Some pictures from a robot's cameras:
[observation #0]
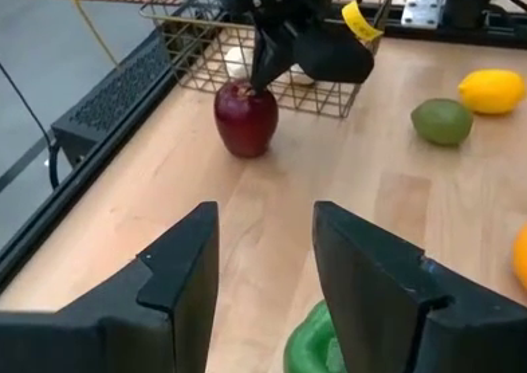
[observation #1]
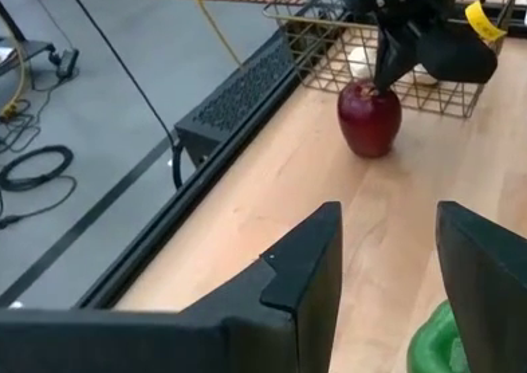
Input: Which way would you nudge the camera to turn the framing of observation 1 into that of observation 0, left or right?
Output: right
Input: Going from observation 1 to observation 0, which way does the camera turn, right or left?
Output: right
